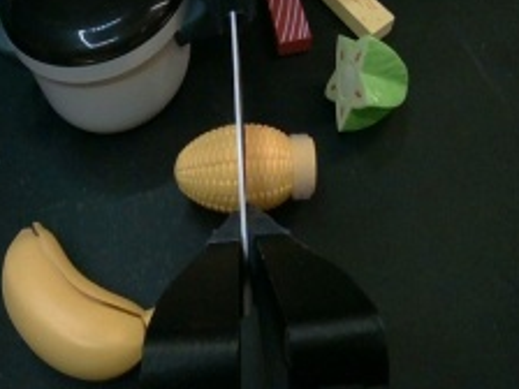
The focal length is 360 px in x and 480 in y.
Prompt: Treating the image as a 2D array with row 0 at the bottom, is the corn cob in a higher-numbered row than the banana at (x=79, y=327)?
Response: yes

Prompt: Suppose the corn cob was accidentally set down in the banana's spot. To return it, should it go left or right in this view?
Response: right

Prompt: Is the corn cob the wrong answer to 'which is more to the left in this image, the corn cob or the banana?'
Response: yes

